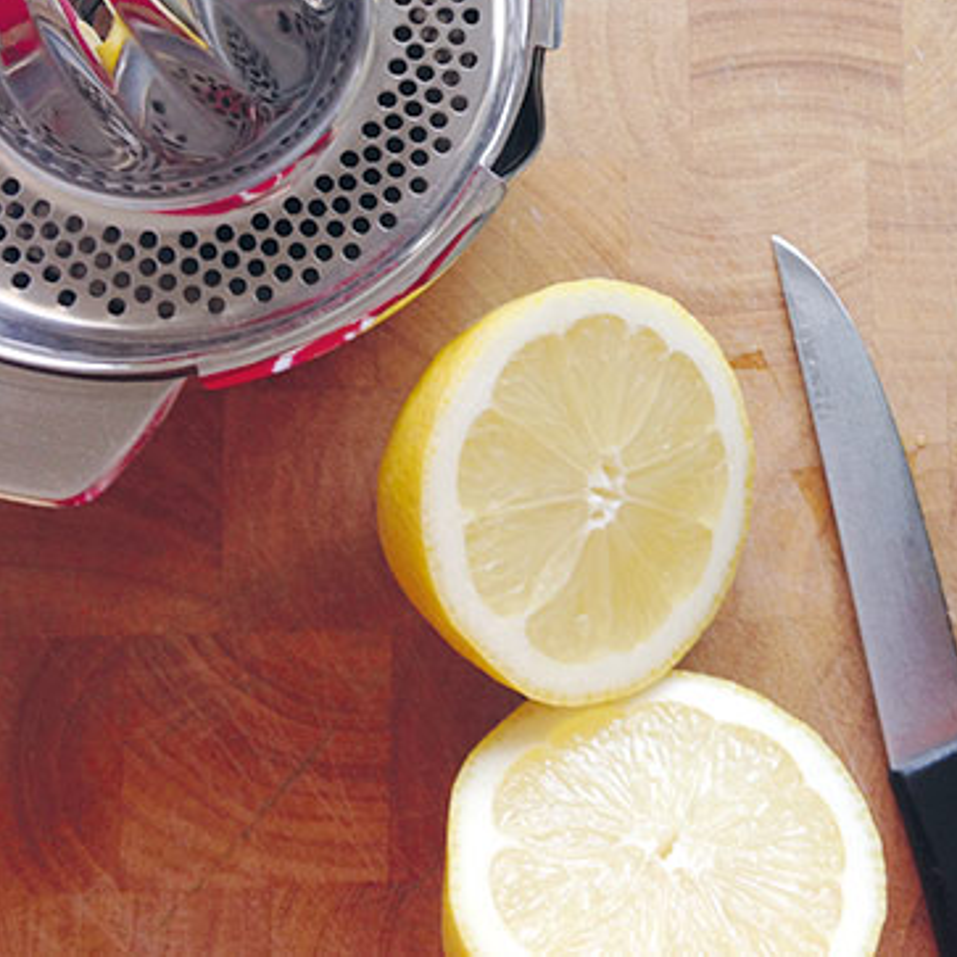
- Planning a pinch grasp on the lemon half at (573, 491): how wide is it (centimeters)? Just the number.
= 6
